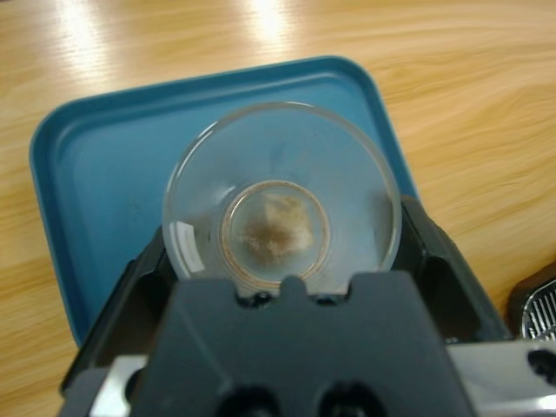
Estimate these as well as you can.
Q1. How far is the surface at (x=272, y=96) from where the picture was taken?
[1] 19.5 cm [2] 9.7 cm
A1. [1]

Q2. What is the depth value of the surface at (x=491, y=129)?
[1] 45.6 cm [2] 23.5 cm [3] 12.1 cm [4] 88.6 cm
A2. [2]

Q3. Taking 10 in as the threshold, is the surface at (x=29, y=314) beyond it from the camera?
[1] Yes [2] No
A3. [2]

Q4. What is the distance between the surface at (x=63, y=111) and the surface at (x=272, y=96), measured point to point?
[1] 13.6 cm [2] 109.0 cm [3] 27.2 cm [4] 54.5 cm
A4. [1]

